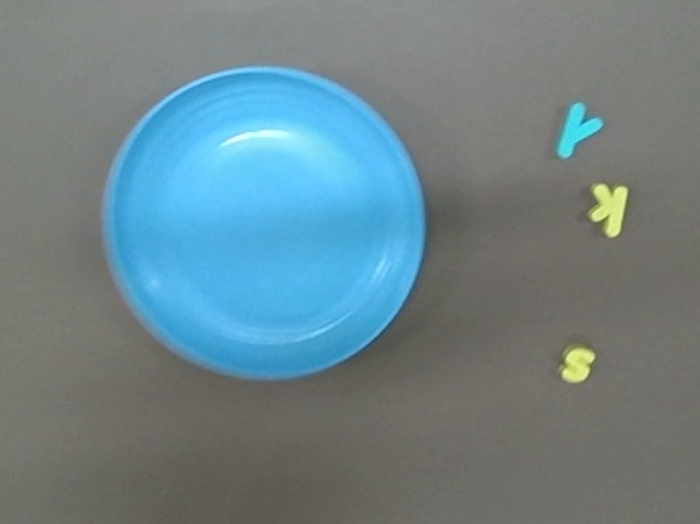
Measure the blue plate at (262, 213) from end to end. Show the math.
Physical size ≈ 19.8 cm
Edge pixels: (103, 223), (424, 223)
Apparent size = 424 − 103 = 321 px
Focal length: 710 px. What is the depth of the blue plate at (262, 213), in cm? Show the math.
Distance = focal length × physical size ÷ apparent size = 710 × 19.8 ÷ 321 = 43.8 cm
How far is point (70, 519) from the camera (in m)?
0.523
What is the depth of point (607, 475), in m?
0.527
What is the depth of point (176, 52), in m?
0.437
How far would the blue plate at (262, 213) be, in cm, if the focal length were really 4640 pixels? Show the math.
Distance = focal length × physical size ÷ apparent size = 4640 × 19.8 ÷ 321 = 286.2 cm
